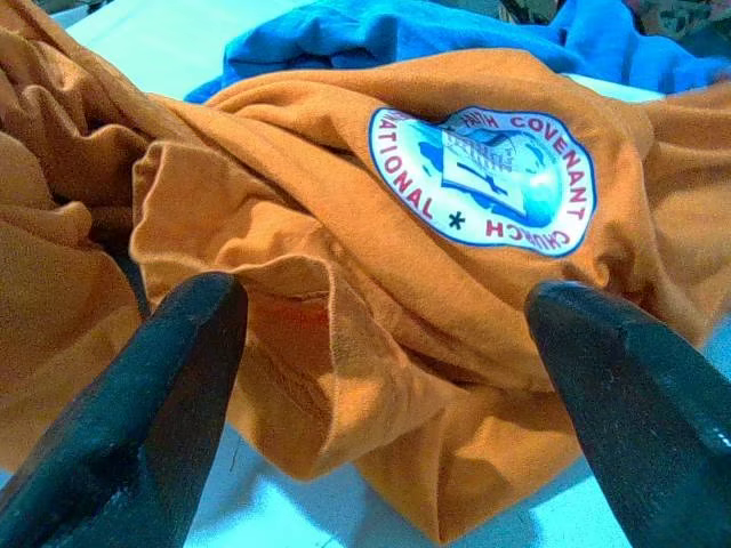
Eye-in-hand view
1. Would the point at x=154, y=217 be farther from the viewpoint than the point at x=513, y=388?
No.
2. Tell me: the point at x=120, y=112 or the point at x=147, y=46, which is nearer the camera?
The point at x=120, y=112.
3. Could you check which is nearer to the camera, the point at x=673, y=150 or the point at x=189, y=168?
The point at x=189, y=168.
4. Give an estimate of the distance between the point at x=120, y=112 and the point at x=154, y=217. Give it in m. A rough figure will do.
0.05 m.
5. For this image, determine the depth of the point at x=290, y=434. Give it in m. A rough figure will do.
0.11 m.
